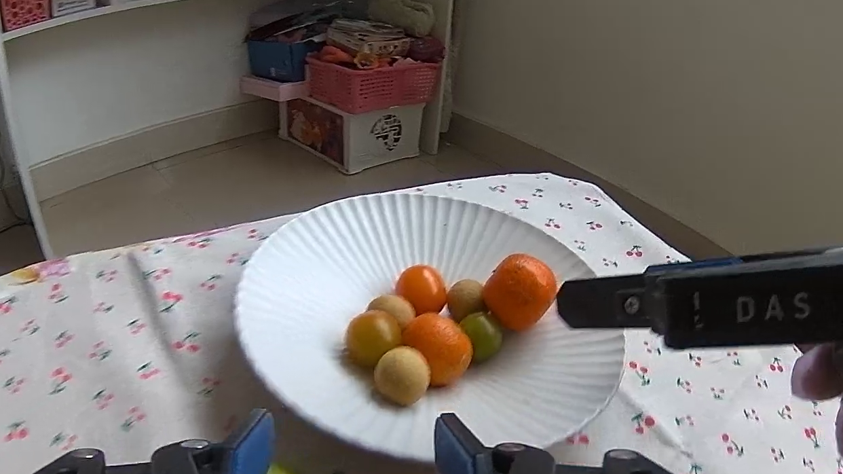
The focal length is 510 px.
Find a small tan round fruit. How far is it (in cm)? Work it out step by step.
Pixel: (401, 377)
Opposite edges: (383, 356), (422, 395)
Apparent size = √((422 − 383)² + (395 − 356)²) = 55 px
True size ≈ 2.6 cm
Depth = focal length × true size ÷ apparent size = 510 × 2.6 ÷ 55 = 24.1 cm
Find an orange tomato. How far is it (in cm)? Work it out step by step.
Pixel: (420, 285)
Opposite edges: (404, 270), (442, 306)
Apparent size = √((442 − 404)² + (306 − 270)²) = 52 px
True size ≈ 3.1 cm
Depth = focal length × true size ÷ apparent size = 510 × 3.1 ÷ 52 = 30.4 cm
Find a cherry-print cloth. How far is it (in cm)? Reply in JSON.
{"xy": [110, 350], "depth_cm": 27.0}
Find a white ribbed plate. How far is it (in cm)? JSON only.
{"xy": [552, 377], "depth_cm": 24.7}
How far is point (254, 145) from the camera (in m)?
1.31
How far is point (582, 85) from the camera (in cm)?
97.7
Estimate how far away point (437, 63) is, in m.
1.11
